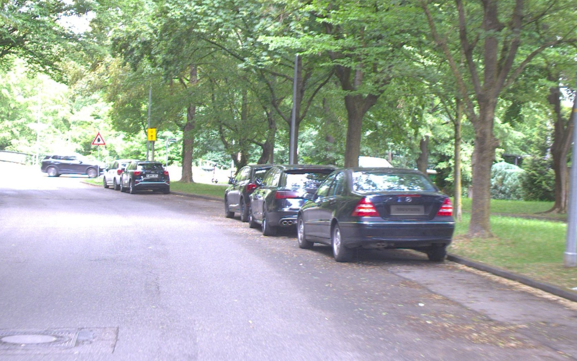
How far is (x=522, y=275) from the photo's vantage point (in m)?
15.3

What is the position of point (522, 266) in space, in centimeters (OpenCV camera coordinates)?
(321, 117, 1634)

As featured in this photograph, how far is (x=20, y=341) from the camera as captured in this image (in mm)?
9781

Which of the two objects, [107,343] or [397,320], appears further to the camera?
[397,320]

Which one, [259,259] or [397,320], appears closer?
[397,320]

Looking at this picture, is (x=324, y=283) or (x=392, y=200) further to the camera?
(x=392, y=200)

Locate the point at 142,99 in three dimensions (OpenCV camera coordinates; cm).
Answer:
(-741, -406, 6023)

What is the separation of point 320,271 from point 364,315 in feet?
16.1

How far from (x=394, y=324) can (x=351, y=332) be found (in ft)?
2.13

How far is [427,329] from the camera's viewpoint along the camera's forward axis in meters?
10.9

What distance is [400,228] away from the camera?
16884mm

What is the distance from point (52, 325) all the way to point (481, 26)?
13.5m

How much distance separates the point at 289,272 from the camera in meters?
16.3

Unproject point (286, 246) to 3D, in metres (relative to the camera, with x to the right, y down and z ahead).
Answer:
(-0.04, 1.17, 21.36)

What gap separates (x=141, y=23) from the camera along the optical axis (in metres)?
53.1

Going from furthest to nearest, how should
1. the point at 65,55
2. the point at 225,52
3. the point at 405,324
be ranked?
the point at 65,55 > the point at 225,52 > the point at 405,324

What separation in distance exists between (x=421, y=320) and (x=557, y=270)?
4.60m

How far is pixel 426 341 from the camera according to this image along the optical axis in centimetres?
1009

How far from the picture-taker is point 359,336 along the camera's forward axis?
34.1ft

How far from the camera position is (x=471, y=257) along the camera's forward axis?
58.9ft

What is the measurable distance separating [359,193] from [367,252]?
908 mm

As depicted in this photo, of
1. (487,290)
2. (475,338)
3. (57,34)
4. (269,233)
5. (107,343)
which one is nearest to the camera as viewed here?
(107,343)

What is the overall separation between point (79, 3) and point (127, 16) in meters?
2.32
